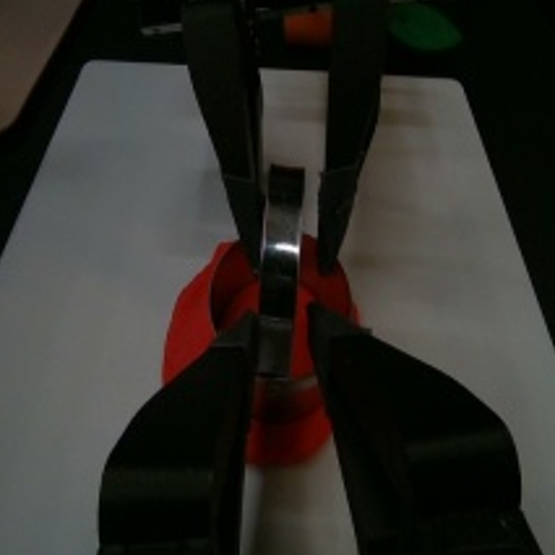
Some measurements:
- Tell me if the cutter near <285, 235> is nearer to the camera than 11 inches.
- Yes.
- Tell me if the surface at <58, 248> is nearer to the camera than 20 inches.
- Yes.
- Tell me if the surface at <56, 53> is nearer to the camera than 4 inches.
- No.
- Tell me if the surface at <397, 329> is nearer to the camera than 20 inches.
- Yes.
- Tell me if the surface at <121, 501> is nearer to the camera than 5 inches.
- Yes.
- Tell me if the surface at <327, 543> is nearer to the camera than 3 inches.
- No.
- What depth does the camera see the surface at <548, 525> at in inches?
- 5.6 inches.
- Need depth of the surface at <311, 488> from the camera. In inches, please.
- 5.7 inches.
